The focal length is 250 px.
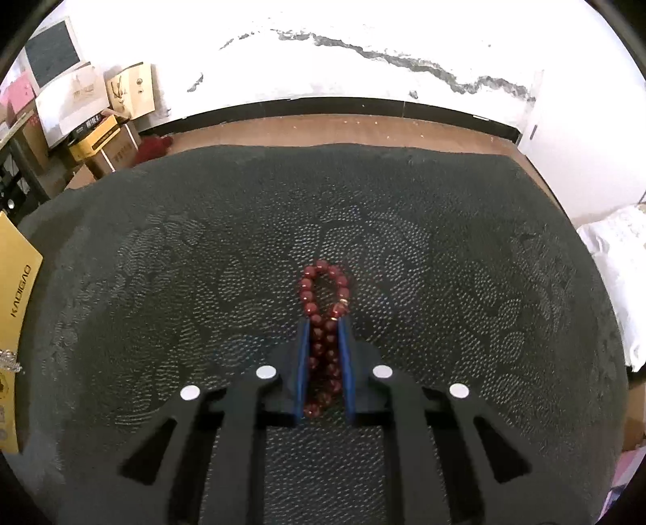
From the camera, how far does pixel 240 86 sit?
3.382 ft

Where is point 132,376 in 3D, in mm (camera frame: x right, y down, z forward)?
(-121, 71, 108)

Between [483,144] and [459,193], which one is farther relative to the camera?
[483,144]

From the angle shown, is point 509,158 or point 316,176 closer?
point 316,176

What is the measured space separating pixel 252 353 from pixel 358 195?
132 millimetres

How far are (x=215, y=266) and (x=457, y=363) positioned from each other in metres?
0.156

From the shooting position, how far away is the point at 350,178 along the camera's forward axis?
191 mm

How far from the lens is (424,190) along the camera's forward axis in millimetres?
184

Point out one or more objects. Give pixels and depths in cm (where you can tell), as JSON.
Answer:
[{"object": "red bead bracelet", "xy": [323, 291]}, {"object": "dark patterned cloth", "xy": [202, 263], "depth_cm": 15.1}]

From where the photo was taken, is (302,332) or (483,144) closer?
(302,332)

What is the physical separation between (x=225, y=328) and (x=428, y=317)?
0.113 meters

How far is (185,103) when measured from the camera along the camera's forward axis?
106.9 cm

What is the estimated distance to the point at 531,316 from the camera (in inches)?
4.73

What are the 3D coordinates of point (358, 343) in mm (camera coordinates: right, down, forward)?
(14, 32, 97)

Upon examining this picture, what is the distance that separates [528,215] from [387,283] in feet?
0.552

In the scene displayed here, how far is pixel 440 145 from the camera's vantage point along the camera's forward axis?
3.323 feet

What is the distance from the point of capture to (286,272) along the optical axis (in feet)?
0.477

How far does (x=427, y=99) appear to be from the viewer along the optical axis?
1.046 meters
